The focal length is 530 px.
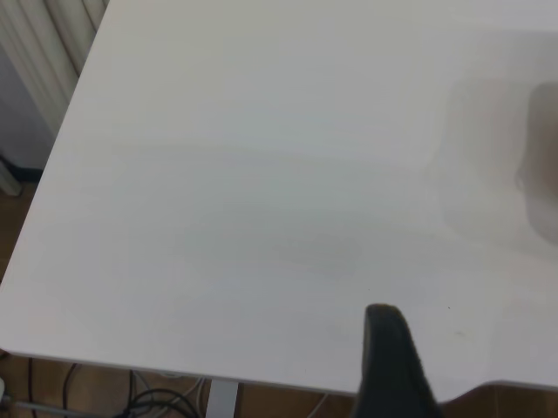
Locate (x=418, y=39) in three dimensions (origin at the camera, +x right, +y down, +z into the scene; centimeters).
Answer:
(15.6, -20.7, 63.1)

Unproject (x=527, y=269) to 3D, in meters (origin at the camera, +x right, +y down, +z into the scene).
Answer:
(0.227, 0.051, 0.504)

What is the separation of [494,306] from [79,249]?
39.4 cm

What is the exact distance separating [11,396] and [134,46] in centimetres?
103.5

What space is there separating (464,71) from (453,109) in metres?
0.055

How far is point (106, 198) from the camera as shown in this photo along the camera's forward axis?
0.546 m

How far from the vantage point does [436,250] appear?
514mm

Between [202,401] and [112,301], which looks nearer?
[112,301]

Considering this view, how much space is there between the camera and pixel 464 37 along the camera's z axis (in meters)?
0.631

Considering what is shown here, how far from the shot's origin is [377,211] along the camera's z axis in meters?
0.534

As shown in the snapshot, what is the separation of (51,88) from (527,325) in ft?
2.596

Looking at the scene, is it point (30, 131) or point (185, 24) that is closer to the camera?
point (185, 24)

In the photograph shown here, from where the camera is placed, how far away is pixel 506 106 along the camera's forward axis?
58.6 cm

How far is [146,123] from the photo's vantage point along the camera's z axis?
0.585 metres

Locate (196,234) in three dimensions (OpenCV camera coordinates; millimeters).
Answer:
(-87, 19, 526)

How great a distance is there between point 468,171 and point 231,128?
253mm

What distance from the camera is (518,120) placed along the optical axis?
0.577 metres

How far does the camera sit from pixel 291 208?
0.536 metres

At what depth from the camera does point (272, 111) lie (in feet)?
1.935

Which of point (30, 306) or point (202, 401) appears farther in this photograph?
point (202, 401)

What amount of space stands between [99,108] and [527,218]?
463 millimetres
